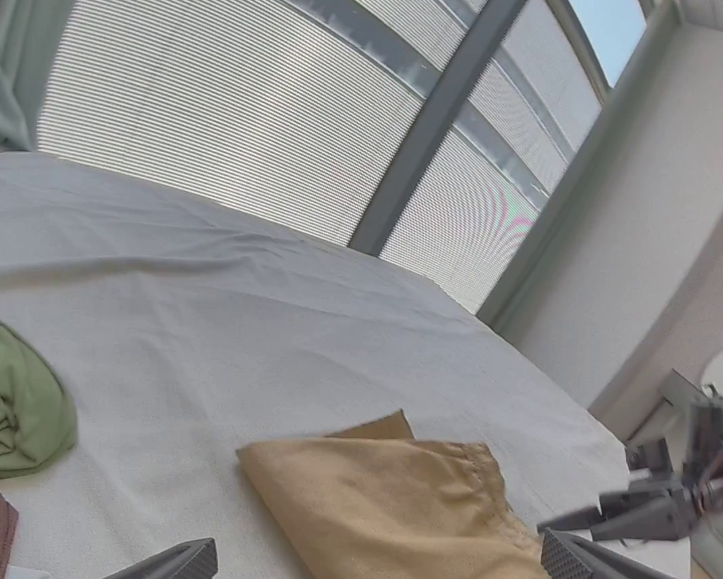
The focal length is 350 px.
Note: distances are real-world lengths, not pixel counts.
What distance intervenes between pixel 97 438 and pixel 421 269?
168.2 centimetres

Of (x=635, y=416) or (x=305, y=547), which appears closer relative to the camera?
(x=305, y=547)

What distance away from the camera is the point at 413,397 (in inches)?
19.00

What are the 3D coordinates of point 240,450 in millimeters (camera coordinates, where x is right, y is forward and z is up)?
(-93, 236, -118)

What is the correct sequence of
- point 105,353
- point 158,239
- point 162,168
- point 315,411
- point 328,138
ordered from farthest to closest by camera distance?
point 328,138 > point 162,168 > point 158,239 > point 315,411 > point 105,353

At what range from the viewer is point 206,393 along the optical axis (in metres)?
0.297

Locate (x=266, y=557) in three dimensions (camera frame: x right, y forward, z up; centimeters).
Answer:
(-6.5, 18.1, -17.1)

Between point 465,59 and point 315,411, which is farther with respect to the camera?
point 465,59

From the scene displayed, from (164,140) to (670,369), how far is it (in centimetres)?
298.6

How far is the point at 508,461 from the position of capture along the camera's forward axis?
0.436 m

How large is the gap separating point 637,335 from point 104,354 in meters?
2.156

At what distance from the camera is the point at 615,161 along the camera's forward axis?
1.795m

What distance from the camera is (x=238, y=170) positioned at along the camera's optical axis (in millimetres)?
1182

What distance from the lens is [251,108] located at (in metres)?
1.109

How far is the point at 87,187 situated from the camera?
0.654 meters

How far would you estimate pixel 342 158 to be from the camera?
1401 mm

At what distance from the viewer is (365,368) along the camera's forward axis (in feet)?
1.639

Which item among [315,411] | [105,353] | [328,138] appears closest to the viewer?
[105,353]

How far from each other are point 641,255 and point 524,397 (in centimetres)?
152.2

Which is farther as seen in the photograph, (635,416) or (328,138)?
(635,416)

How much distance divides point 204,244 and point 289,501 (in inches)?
22.33

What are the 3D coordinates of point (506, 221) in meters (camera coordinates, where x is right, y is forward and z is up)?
(0.811, 1.923, 0.406)

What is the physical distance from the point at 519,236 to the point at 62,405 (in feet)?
7.297
